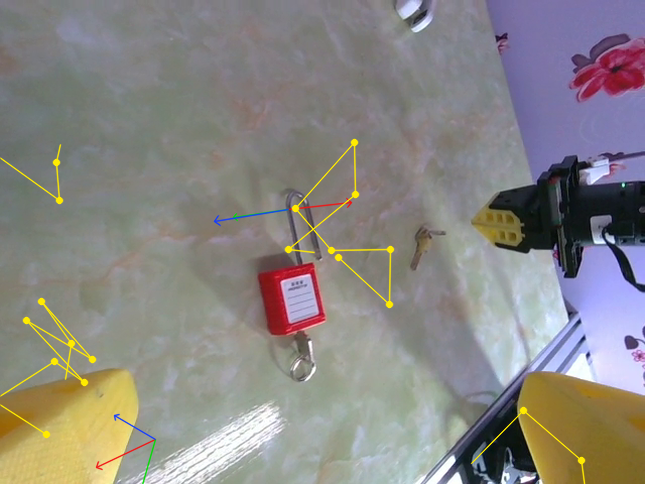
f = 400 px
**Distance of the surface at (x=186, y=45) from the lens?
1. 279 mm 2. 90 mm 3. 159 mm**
1.

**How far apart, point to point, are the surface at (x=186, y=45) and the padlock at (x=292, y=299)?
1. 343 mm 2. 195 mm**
2.

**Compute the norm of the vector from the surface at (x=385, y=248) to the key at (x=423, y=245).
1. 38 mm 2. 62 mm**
2.

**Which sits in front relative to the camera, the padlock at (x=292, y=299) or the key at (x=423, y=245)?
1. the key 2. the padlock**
2.

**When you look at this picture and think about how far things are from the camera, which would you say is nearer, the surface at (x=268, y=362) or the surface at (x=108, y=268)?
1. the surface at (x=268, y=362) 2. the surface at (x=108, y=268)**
2.

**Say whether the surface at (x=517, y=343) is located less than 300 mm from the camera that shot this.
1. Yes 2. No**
2.

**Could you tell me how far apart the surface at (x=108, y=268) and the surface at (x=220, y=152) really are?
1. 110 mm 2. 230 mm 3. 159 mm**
1.

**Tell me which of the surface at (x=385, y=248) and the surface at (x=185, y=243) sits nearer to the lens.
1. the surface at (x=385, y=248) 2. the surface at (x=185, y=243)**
2.

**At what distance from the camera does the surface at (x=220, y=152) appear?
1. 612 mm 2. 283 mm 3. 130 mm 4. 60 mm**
2.

